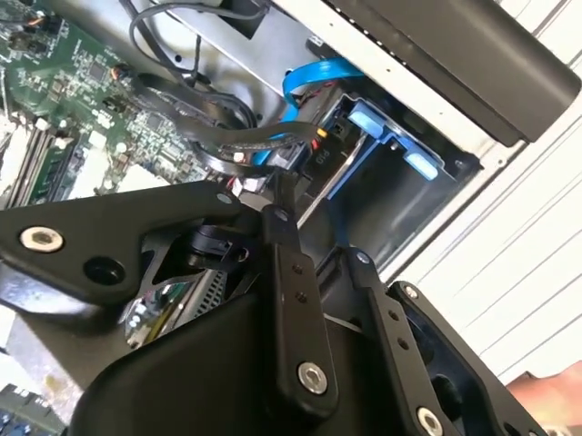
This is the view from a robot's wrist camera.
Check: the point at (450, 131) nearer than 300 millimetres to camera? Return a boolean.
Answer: true
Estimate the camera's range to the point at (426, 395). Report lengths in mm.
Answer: That's 72 millimetres.
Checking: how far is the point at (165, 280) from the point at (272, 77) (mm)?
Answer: My estimate is 155 millimetres.
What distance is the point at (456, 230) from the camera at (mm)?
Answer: 334 millimetres, roughly.
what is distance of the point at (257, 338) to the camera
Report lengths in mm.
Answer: Roughly 78 millimetres.
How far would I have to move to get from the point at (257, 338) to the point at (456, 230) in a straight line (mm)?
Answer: 303 millimetres or so.
